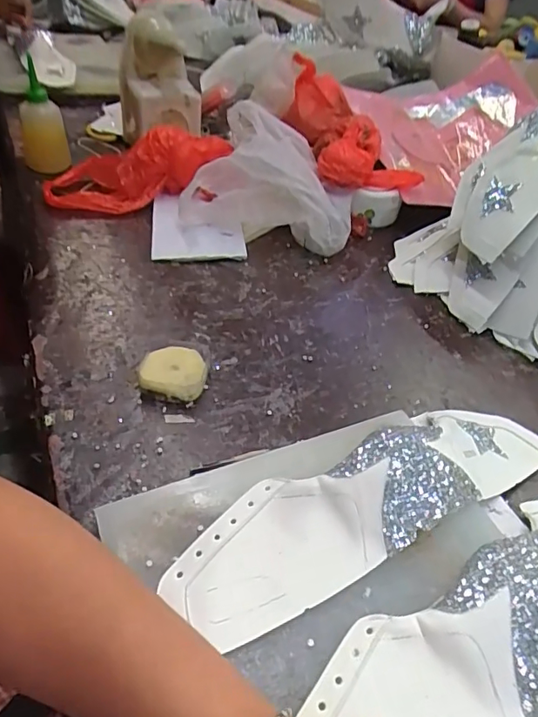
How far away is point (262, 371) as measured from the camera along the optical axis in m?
0.542

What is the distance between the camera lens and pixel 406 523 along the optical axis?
1.162 ft

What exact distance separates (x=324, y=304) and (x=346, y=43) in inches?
27.49

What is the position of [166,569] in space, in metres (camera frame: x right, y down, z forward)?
(-0.067, 0.138, 0.334)

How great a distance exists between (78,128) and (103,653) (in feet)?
3.332

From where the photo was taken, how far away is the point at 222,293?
63.9 cm

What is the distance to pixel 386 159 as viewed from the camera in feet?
2.619

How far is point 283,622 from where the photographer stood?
0.315m

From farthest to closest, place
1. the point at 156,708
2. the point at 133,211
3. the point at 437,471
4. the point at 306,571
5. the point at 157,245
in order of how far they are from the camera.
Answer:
the point at 133,211
the point at 157,245
the point at 437,471
the point at 306,571
the point at 156,708

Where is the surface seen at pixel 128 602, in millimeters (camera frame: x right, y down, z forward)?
(-70, 121, 252)

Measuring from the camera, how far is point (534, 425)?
0.527 meters

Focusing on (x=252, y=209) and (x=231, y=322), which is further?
(x=252, y=209)

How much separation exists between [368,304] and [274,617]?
42.3cm

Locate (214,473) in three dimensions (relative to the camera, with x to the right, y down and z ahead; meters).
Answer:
(-0.042, 0.090, 0.397)

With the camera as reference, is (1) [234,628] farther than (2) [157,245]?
No

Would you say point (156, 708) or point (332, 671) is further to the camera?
point (332, 671)

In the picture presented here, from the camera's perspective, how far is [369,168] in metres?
0.750

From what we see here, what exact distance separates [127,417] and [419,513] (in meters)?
0.272

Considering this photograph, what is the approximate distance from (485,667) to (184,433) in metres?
0.291

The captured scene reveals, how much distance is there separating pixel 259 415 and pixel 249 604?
0.672ft

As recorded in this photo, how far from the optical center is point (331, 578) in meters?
0.333

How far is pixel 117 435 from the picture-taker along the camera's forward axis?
1.518ft

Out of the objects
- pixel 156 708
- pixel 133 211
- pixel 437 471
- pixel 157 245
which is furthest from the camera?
pixel 133 211
